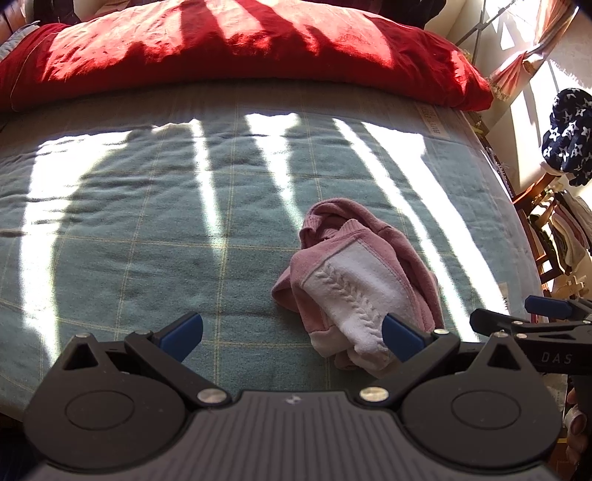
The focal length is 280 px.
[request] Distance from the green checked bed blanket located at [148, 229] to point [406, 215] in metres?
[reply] roughly 0.474 m
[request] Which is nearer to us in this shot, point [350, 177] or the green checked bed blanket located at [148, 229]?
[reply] the green checked bed blanket located at [148, 229]
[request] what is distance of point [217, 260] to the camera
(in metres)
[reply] roughly 0.413 m
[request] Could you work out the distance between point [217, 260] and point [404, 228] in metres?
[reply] roughly 0.343 m
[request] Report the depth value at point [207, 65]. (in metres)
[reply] roughly 0.548 m
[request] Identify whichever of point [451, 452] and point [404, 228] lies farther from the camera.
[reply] point [404, 228]
